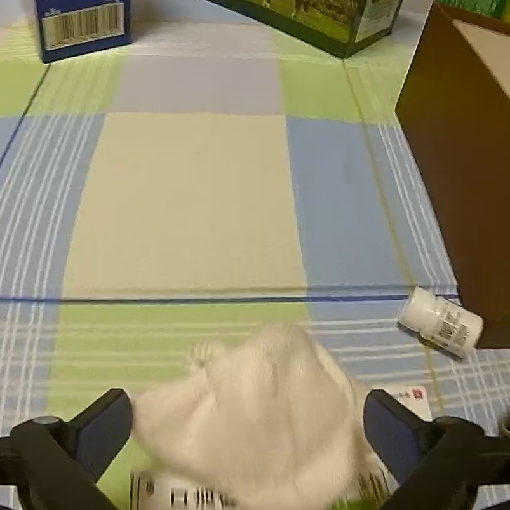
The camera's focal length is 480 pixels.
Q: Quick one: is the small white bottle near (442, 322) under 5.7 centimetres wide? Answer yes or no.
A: Yes
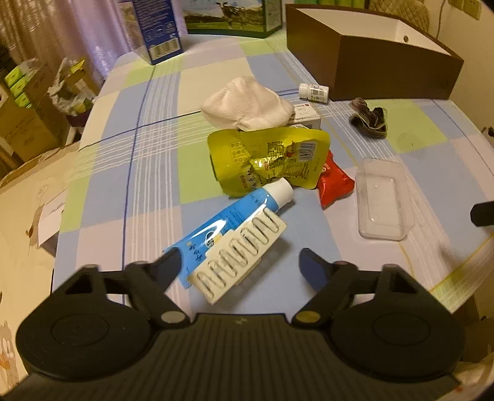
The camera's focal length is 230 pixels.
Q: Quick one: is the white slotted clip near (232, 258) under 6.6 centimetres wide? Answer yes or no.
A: Yes
